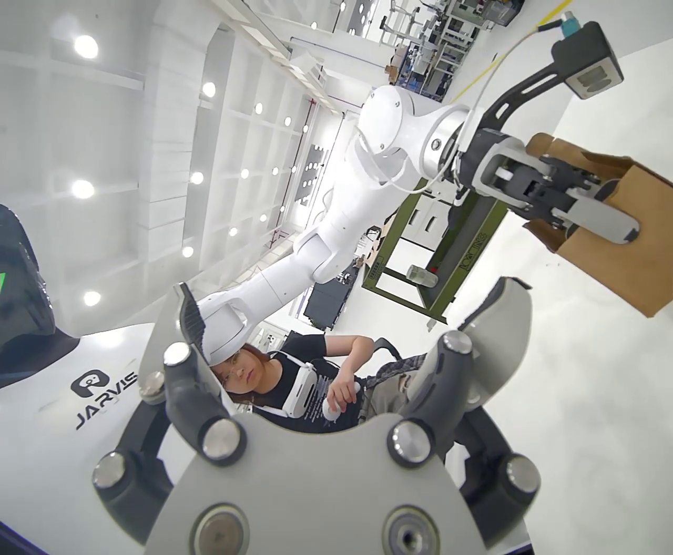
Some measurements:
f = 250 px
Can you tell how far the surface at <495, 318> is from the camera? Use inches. Depth: 3.1 in.
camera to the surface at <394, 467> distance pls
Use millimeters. Somewhere near 53 mm.
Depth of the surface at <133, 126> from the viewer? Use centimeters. Its depth is about 326.0 cm.
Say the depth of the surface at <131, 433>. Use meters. The camera is 0.064 m from the surface at <131, 433>.
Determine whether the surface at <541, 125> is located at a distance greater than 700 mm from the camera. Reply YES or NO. YES
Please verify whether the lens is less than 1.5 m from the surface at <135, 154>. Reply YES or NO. NO
